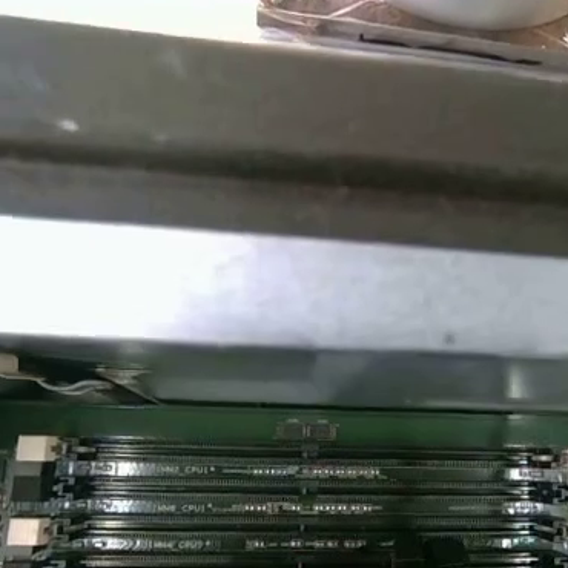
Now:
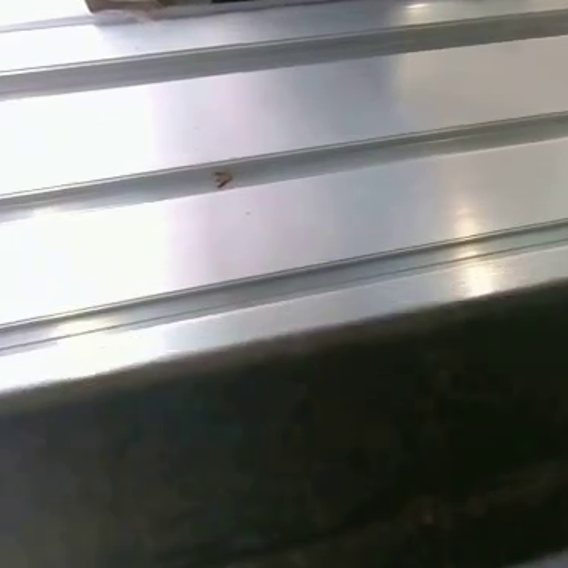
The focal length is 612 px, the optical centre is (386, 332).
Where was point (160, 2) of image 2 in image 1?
[317, 30]
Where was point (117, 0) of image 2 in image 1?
[283, 21]
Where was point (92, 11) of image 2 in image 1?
[259, 25]
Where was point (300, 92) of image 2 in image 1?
hidden
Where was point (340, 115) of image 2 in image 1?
hidden
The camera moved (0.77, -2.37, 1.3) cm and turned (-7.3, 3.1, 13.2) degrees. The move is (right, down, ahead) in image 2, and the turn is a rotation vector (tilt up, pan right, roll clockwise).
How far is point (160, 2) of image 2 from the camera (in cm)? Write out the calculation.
In image 1: (317, 30)
Lens distortion: small
Without the rotation = (317, 30) rotated by (7.3, -3.1, -13.2) degrees = (194, -47)
Disparity in y = -47 - 2 = -49 px
Pixels from centre = -47 - 332 = -379 px
Depth = (focal length * move down - pixels from centre * move ahead) / disparity = (612 * (-2.37) - (-379) * 1.3) / (-49) = (-1450.44 - (-492.7)) / (-49) = -957.74 / (-49) = 19.5 cm
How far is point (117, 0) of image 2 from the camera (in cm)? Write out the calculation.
In image 1: (283, 21)
Lens distortion: small
Without the rotation = (283, 21) rotated by (7.3, -3.1, -13.2) degrees = (155, -49)
Disparity in y = -49 - 0 = -49 px
Pixels from centre = -49 - 332 = -381 px
Depth = (focal length * move down - pixels from centre * move ahead) / disparity = (612 * (-2.37) - (-381) * 1.3) / (-49) = (-1450.44 - (-495.3)) / (-49) = -955.14 / (-49) = 19.5 cm
